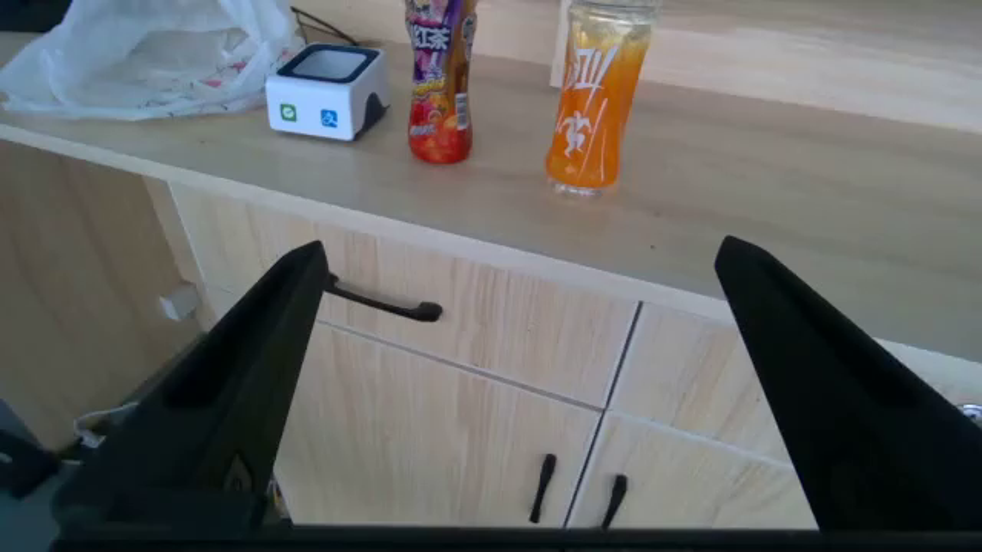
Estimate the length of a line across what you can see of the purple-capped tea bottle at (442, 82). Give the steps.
Actual span ~ 5.0 cm
Edge pixels: (413, 82), (468, 82)
Span in the image = 468 - 413 = 55 px
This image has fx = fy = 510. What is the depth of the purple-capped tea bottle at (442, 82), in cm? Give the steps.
Depth = focal length * actual span / span in the image = 510 * 5.0 / 55 = 46.4 cm
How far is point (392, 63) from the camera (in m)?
0.771
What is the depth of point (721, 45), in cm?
68.8
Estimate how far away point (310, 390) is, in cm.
64.2
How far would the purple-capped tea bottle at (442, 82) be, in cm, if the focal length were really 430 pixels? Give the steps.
Depth = focal length * actual span / span in the image = 430 * 5.0 / 55 = 39.1 cm
